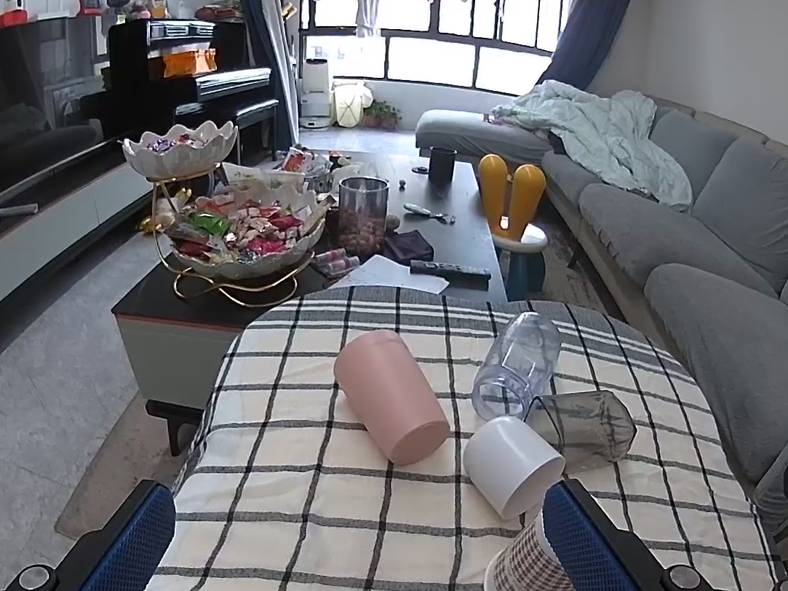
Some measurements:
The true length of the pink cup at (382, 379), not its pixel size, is 12.2 cm.
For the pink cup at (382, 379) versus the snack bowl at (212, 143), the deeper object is the snack bowl.
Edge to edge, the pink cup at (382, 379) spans 6.6 cm.
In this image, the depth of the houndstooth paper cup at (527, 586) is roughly 24.9 cm.
